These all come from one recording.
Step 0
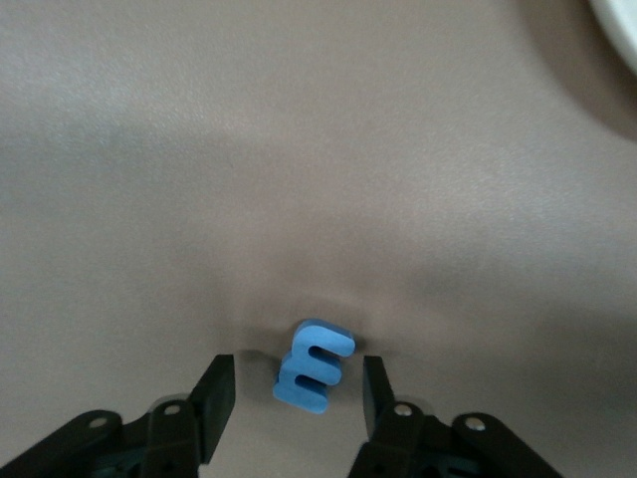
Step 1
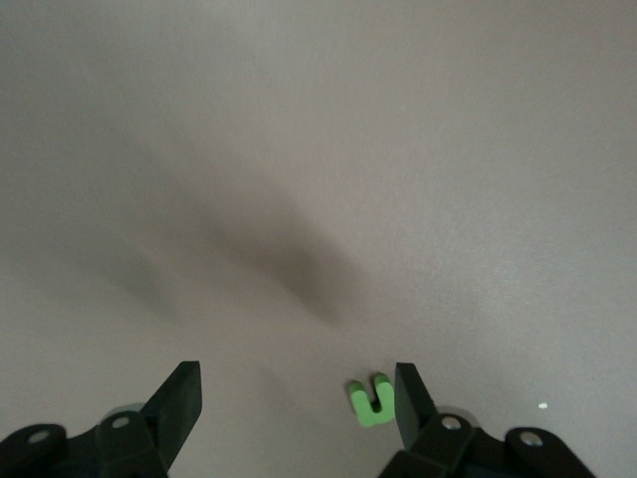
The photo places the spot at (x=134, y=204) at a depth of 7 inches.
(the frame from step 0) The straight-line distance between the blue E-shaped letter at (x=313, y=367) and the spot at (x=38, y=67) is 6 inches.
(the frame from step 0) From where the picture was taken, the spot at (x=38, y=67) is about 6 inches away.
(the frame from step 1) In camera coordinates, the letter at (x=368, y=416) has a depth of 8 inches.
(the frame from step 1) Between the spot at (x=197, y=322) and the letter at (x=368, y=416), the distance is 4 inches.
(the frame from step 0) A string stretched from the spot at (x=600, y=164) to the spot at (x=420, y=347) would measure 4 inches.
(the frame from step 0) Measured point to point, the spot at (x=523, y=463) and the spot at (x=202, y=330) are 5 inches apart.
